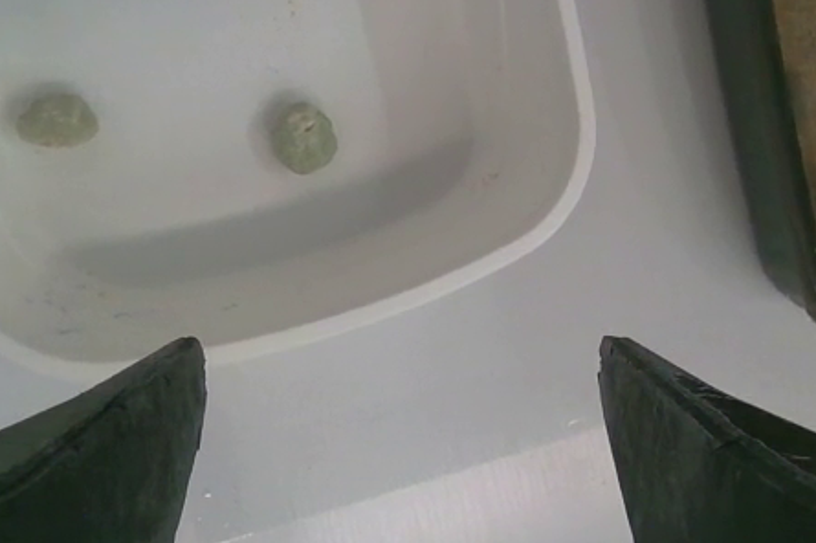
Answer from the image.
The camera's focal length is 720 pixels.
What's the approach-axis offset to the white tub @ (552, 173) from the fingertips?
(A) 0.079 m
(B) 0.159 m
(B)
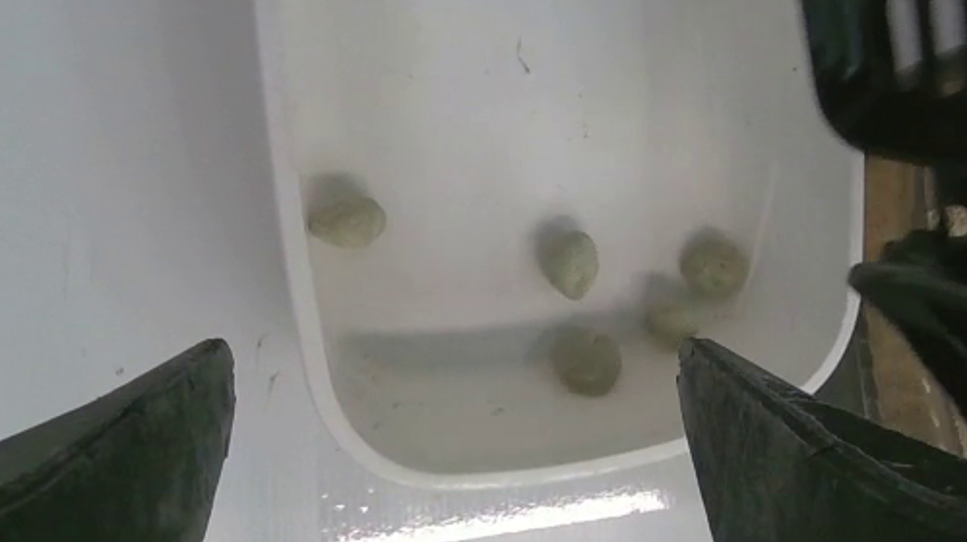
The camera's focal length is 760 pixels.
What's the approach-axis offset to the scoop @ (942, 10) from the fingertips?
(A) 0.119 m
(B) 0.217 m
(A)
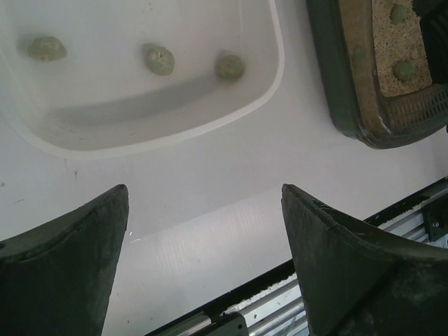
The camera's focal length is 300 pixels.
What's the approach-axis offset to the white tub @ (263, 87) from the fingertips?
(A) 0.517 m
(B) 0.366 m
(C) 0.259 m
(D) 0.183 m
(D)
